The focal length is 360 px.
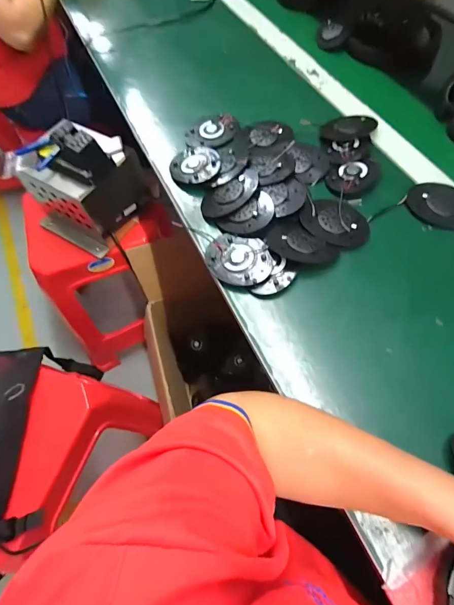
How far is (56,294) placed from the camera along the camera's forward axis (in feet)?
2.787

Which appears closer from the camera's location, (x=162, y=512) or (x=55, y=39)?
(x=162, y=512)

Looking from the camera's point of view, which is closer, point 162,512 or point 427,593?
point 162,512

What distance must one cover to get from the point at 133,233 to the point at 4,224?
92.1 cm

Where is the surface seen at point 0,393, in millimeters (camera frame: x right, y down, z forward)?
(-372, 149, 622)

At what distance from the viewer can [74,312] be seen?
910 mm

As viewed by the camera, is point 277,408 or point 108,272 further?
point 108,272

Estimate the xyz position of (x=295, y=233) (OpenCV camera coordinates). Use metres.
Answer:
(0.085, -0.085, 0.425)

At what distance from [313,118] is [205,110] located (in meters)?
0.223

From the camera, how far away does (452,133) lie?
0.503m

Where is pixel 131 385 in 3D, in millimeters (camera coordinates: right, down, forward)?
(-283, 248, 1115)

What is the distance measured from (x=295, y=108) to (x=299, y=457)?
21.48 inches

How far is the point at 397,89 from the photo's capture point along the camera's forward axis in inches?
22.20

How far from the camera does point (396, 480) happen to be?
24.9cm

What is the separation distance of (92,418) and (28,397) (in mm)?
119

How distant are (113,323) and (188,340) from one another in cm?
45.1

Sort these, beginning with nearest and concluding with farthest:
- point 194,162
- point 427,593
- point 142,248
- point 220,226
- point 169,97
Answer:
point 427,593
point 220,226
point 194,162
point 169,97
point 142,248

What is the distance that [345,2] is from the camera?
77.5 cm

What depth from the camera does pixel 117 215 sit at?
795mm

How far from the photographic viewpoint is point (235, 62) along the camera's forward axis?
670mm

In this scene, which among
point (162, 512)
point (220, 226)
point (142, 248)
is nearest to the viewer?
point (162, 512)

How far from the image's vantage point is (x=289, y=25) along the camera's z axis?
2.219 feet

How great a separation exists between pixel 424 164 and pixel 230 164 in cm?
26.9
